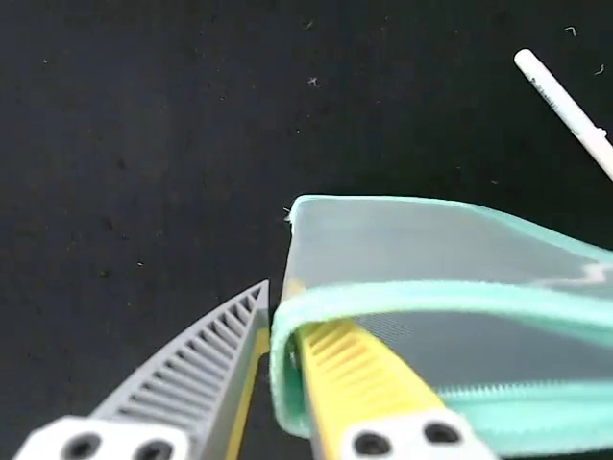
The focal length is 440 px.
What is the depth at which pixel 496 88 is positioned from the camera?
0.319 meters

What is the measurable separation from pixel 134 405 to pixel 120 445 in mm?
12

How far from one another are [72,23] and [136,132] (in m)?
0.104

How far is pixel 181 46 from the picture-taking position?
323 millimetres

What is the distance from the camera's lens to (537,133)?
31.5 cm

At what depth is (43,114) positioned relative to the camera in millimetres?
324

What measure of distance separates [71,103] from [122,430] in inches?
12.49

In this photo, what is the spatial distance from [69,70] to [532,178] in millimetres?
348

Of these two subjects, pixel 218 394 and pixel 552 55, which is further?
pixel 552 55

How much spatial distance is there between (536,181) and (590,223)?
0.151ft

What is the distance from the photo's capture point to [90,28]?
0.329m

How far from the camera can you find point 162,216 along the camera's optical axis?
12.07 inches

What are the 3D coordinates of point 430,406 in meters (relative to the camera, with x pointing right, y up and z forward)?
(0.022, -0.032, 0.080)

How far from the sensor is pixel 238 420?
95 millimetres

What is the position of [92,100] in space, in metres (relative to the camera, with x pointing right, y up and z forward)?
(-0.159, 0.097, 0.322)

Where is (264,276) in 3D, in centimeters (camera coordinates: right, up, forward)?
(-2.9, -3.2, 30.0)

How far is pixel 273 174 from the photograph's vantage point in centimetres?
30.9

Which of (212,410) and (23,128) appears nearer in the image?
(212,410)

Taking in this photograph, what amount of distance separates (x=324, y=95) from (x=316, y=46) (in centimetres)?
3.9

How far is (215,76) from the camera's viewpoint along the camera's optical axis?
1.048 feet
